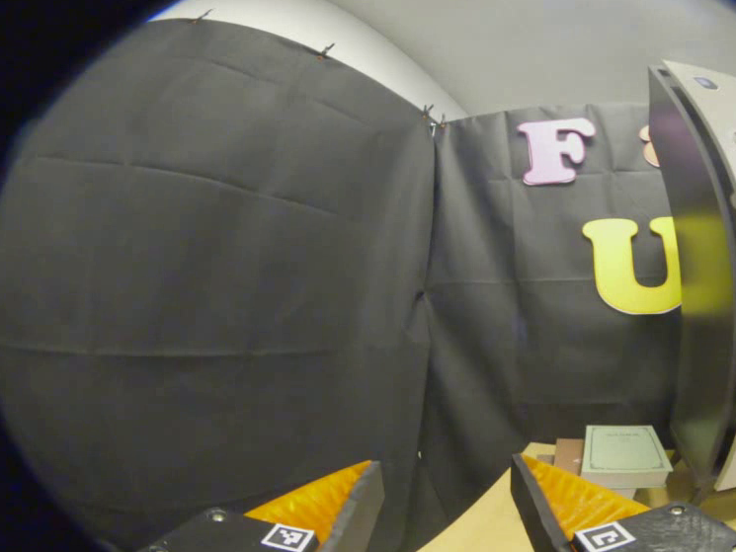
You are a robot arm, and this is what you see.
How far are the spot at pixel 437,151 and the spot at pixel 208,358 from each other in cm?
116.0 cm
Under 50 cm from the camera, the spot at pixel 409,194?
no
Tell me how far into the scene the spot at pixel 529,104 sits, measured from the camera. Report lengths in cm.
209.8 cm
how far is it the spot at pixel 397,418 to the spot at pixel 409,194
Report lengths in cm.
84.4 cm
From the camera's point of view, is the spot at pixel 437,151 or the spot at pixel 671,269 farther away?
the spot at pixel 437,151
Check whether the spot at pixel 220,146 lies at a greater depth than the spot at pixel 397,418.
no
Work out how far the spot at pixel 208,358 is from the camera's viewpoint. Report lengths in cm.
53.6 cm
